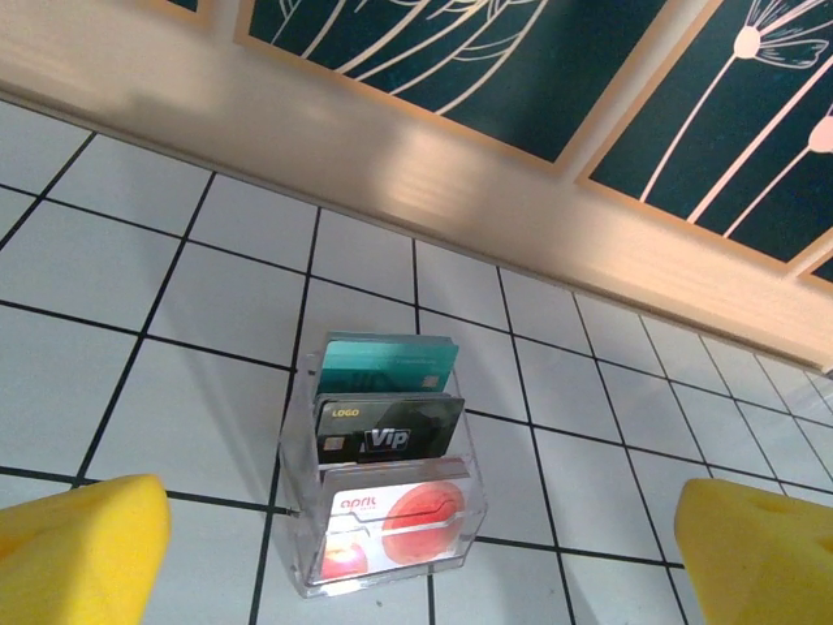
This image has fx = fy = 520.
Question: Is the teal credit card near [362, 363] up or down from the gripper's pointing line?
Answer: Down.

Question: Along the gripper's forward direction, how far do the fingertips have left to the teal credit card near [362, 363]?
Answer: Around 7.5 in.

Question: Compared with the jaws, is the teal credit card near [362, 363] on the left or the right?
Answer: Left.

